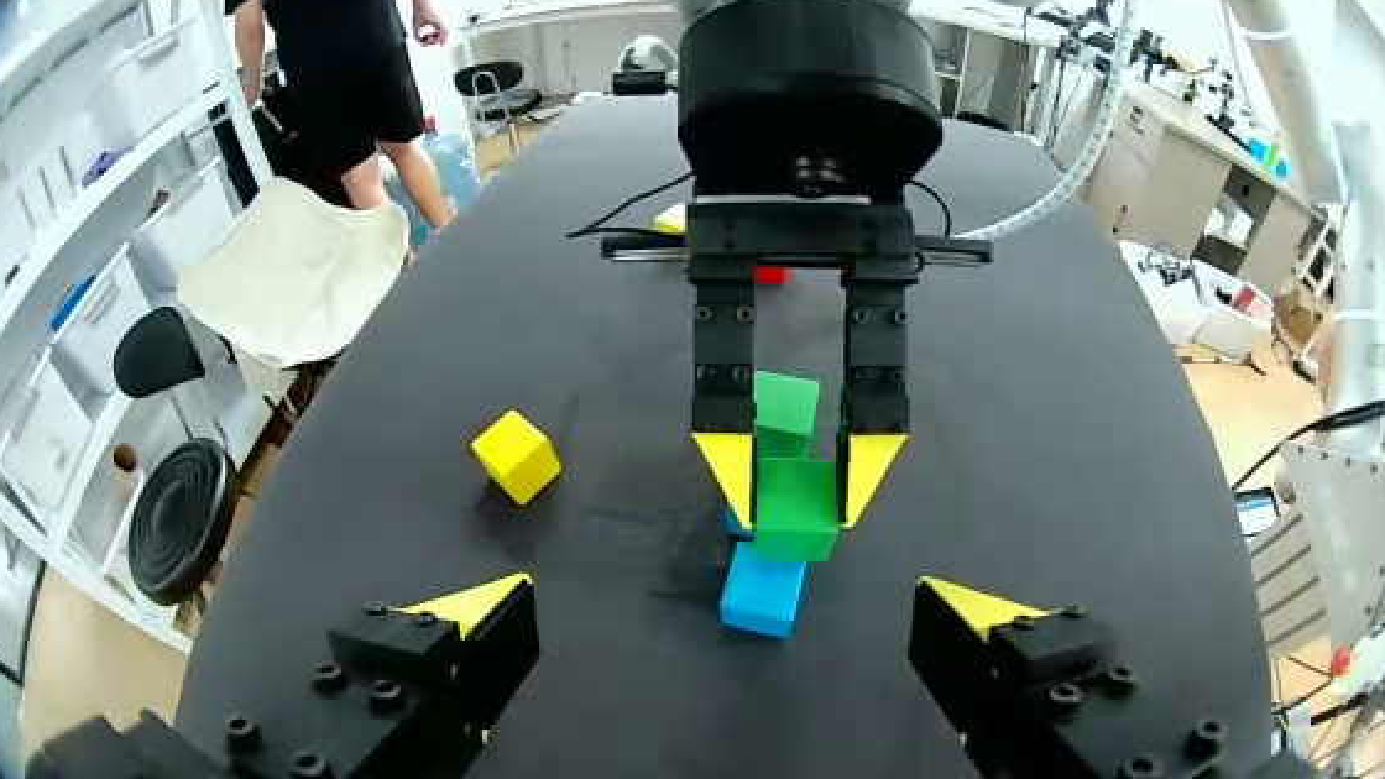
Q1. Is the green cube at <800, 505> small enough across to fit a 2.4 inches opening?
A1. yes

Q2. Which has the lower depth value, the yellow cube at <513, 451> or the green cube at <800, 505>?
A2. the green cube

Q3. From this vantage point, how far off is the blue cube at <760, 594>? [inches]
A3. 7.8 inches

